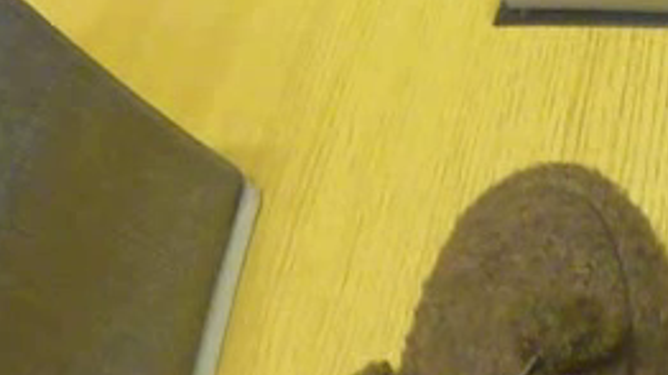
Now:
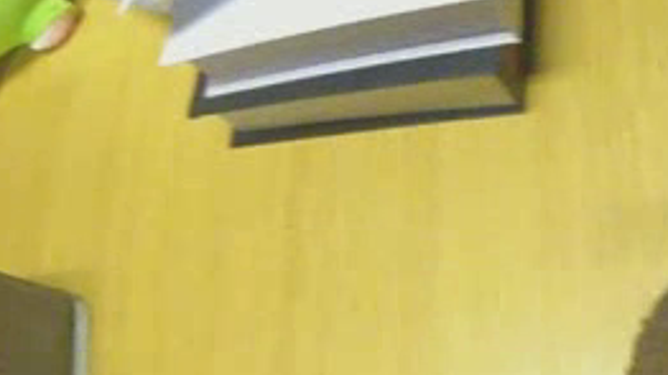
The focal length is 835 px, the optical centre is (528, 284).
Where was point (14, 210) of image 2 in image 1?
[175, 76]
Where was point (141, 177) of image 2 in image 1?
[361, 48]
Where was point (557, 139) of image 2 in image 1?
out of view
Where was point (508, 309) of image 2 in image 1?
out of view
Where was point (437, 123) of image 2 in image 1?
out of view
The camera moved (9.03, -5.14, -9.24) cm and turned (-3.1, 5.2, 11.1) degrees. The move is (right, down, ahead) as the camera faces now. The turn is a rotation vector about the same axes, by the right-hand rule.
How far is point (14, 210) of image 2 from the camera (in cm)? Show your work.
Same point in image 1: (175, 76)
Lens distortion: too large to triangulate
Depth by eye ≈ 47.6 cm
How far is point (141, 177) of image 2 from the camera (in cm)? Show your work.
Same point in image 1: (361, 48)
Lens distortion: too large to triangulate
Depth by eye ≈ 44.0 cm
